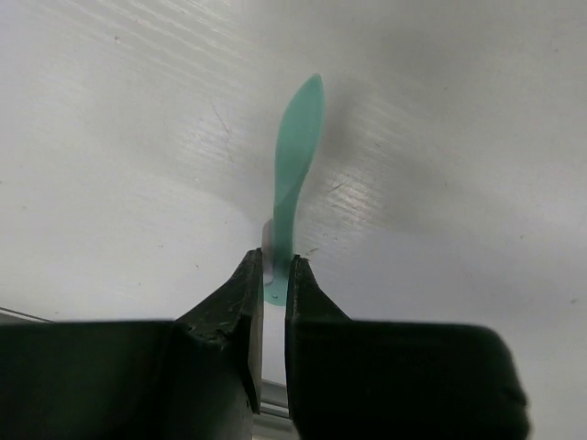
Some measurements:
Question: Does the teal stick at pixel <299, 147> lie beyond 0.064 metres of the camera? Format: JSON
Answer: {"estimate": true}

